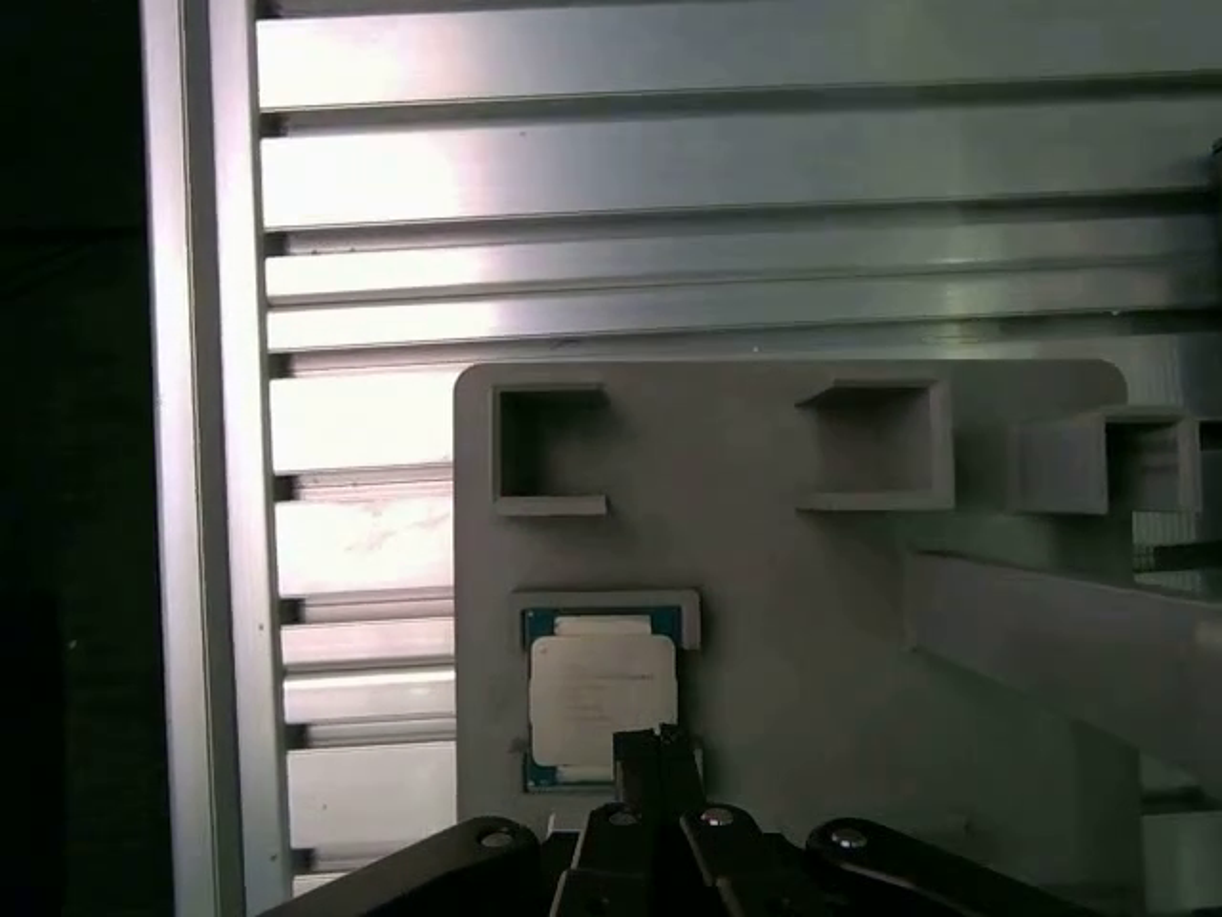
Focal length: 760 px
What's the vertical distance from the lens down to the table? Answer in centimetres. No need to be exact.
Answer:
25 cm
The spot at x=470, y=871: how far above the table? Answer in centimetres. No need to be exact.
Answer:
15 cm
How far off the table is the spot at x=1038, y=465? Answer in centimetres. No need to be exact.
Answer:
2 cm
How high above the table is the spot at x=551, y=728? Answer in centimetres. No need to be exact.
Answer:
2 cm
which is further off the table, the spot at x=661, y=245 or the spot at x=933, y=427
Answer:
The spot at x=933, y=427
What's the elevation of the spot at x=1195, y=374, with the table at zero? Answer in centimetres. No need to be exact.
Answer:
0 cm
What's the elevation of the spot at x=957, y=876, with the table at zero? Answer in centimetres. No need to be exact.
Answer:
15 cm
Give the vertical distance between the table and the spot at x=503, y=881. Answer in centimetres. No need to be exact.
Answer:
14 cm
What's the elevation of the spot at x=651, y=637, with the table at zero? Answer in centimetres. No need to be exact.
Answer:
2 cm
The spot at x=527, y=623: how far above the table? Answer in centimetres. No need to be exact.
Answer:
2 cm
